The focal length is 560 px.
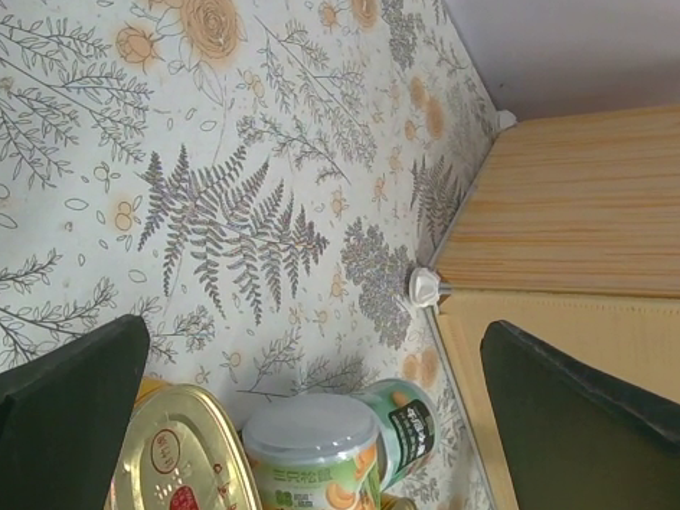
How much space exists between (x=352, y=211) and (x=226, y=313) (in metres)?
0.145

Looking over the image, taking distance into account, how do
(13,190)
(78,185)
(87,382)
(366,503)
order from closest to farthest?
(87,382)
(13,190)
(78,185)
(366,503)

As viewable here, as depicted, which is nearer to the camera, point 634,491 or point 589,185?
point 634,491

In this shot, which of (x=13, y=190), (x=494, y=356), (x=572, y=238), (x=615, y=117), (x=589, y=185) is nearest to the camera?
(x=494, y=356)

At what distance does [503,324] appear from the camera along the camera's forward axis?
140mm

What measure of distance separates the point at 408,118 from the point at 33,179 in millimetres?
342

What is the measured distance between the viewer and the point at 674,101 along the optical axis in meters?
0.646

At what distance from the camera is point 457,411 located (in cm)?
59.3

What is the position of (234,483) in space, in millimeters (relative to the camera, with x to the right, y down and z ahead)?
(-50, 108, 261)

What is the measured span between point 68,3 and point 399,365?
1.193ft

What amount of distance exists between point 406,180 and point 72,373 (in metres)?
0.411

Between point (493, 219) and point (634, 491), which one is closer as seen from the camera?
point (634, 491)

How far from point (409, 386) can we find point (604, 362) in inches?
6.90

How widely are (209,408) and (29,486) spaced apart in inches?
6.21

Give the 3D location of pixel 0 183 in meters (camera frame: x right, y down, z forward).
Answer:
(-0.131, -0.027, 0.210)

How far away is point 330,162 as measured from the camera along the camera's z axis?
1.300 ft

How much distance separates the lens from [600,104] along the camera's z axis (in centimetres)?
67.9

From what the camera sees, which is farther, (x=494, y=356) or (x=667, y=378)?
(x=667, y=378)

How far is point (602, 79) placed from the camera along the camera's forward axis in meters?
0.643

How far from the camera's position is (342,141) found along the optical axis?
0.407m

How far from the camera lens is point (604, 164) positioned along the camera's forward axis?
0.549 meters

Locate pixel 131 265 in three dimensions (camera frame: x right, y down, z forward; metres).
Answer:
(-0.098, 0.005, 0.260)

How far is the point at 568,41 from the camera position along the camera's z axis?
0.605 m
